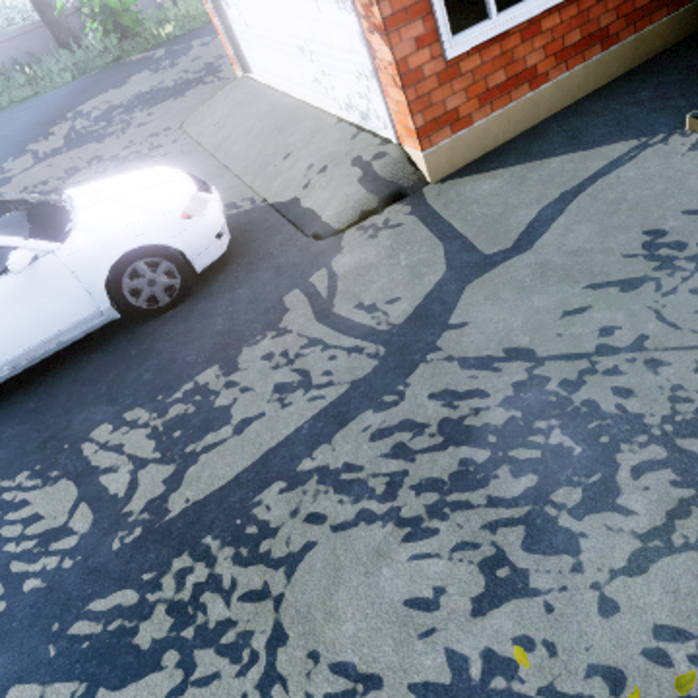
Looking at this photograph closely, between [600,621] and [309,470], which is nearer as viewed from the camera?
[600,621]

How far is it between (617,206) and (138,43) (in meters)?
15.3

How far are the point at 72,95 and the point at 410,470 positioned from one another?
47.6 feet

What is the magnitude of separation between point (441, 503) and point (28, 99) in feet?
55.9

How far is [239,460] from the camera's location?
423cm

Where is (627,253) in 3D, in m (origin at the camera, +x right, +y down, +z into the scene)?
(2.05, -0.71, 4.31)

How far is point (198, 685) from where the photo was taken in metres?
3.20

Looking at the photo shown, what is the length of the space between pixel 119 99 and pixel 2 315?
9.25 metres

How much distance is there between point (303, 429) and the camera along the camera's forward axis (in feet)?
13.8

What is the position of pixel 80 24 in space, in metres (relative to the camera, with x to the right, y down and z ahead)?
(-7.40, -9.15, 18.07)

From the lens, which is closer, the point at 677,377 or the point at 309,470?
the point at 677,377

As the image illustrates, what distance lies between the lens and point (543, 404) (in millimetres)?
3618

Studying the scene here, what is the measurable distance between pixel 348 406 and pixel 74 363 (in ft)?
9.62

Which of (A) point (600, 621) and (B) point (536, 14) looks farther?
(B) point (536, 14)

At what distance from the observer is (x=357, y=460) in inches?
151

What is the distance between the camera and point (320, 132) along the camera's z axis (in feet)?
23.9

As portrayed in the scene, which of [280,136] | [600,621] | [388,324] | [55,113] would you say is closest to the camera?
[600,621]

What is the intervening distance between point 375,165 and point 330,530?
12.8 ft

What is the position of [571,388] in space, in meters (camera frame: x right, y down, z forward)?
(1.35, 0.24, 3.62)

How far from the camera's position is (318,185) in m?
6.56

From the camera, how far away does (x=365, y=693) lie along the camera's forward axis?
286 centimetres

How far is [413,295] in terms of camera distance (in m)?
4.85

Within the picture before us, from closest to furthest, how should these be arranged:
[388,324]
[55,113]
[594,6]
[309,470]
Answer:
[309,470] → [388,324] → [594,6] → [55,113]
